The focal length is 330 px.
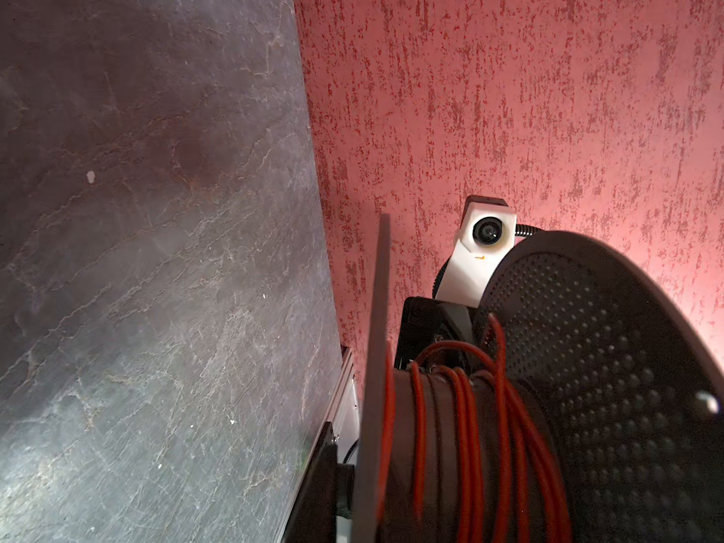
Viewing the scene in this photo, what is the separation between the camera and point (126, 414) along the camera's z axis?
22.9 cm

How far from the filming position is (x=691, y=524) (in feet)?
0.22

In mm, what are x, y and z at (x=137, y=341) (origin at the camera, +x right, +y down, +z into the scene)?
(-163, 48, 241)

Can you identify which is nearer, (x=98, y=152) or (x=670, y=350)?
(x=670, y=350)

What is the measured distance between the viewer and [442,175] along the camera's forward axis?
26.00 inches

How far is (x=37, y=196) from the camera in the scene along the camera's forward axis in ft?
0.60

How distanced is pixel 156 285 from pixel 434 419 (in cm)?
23.6

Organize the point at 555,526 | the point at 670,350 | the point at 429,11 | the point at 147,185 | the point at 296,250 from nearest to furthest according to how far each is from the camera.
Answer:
the point at 670,350 < the point at 555,526 < the point at 147,185 < the point at 296,250 < the point at 429,11

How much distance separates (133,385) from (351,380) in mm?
610

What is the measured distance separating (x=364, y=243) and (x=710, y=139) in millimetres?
612

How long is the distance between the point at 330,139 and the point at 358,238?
7.77 inches

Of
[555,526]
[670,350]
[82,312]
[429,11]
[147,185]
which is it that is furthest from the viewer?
[429,11]

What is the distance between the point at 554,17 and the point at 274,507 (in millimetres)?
800

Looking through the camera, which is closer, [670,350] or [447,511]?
[670,350]

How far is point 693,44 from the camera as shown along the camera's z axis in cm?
53.4

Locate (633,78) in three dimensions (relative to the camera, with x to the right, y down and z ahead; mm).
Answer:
(445, -295, 560)

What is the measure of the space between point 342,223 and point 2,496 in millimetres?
616

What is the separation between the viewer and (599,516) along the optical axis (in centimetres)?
8.9

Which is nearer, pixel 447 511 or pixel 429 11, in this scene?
pixel 447 511

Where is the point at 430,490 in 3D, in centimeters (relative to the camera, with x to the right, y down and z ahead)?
(2.1, 6.4, 10.5)

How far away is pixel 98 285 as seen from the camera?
0.21 meters

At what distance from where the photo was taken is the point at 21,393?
0.561 feet

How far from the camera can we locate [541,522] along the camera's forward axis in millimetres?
103
